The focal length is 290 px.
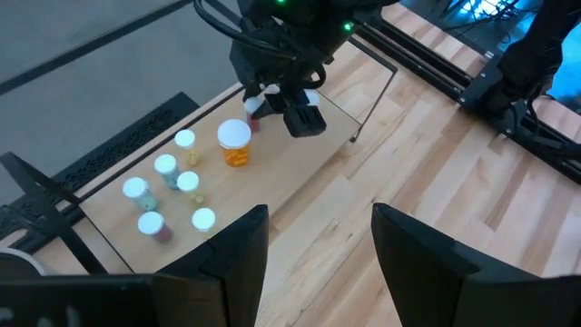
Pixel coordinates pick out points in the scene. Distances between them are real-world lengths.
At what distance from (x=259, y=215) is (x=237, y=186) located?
351 millimetres

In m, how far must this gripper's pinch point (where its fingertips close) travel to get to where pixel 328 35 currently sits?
0.248

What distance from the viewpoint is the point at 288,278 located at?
0.429m

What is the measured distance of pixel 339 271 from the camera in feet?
1.451

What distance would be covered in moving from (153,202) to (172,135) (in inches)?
5.34

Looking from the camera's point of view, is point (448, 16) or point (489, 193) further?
point (448, 16)

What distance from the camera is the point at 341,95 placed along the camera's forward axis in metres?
0.603

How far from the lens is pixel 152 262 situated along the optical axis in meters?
0.373

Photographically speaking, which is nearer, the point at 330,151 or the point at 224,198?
the point at 224,198

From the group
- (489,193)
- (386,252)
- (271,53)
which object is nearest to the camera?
(386,252)

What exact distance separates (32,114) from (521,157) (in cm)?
192.9

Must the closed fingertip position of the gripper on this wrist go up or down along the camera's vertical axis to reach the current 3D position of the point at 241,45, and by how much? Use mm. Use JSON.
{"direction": "up", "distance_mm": 148}

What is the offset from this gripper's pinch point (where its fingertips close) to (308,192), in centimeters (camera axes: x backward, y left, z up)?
(-38.6, -1.5, -2.4)

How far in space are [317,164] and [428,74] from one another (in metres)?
0.375

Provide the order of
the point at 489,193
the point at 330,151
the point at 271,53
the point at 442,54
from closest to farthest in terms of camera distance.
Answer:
the point at 271,53
the point at 330,151
the point at 489,193
the point at 442,54

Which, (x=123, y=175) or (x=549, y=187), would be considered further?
(x=549, y=187)

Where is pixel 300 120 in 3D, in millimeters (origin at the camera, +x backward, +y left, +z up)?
(-354, -9, 55)

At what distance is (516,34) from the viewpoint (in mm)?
1947

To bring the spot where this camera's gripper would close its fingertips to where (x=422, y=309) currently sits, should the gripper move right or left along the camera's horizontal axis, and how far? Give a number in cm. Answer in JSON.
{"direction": "right", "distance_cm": 2.2}

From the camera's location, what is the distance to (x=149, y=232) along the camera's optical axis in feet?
1.088

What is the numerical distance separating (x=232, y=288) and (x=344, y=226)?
42.9cm

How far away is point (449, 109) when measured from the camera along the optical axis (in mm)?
624

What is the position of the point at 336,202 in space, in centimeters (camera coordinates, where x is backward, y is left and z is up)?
(-49.4, -7.2, -6.0)

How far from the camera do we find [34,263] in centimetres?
27.8

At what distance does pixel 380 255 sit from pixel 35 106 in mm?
1894

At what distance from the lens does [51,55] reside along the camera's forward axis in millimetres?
1586

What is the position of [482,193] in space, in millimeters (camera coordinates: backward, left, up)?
(-536, -347, -49)
